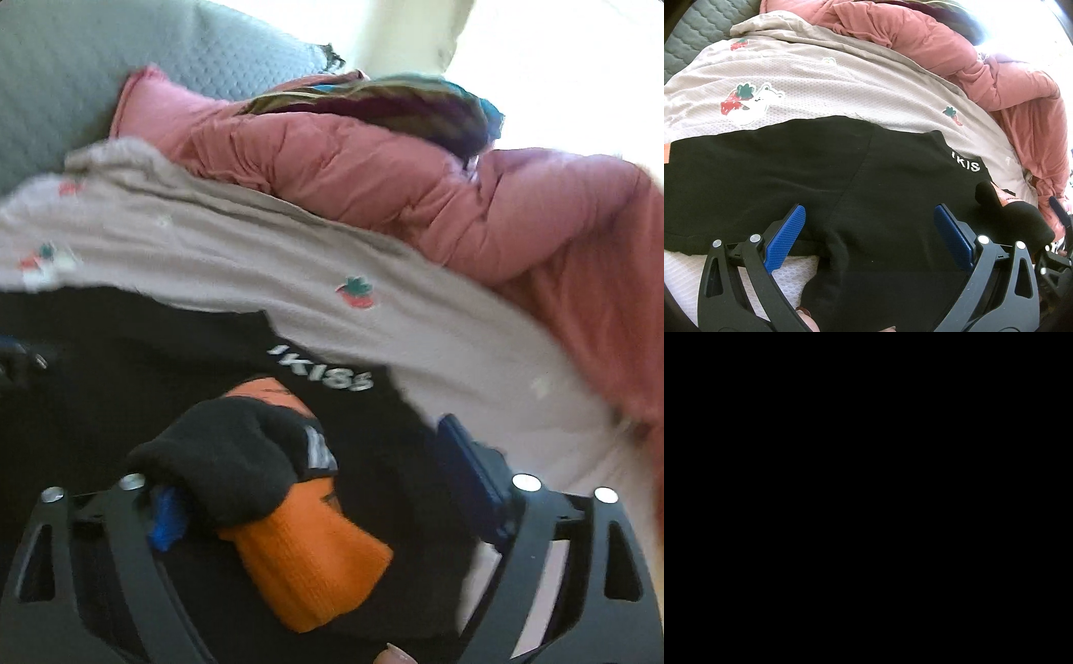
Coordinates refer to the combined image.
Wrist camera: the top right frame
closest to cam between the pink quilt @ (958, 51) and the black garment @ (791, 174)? That would be the black garment.
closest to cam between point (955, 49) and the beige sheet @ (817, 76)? That would be the beige sheet @ (817, 76).
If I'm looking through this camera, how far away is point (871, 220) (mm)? I'd say 135 millimetres.
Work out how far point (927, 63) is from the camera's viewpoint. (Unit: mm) 351 millimetres.
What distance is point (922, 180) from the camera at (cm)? Its depth is about 18.9 centimetres.
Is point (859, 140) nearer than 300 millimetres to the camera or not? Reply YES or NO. YES.
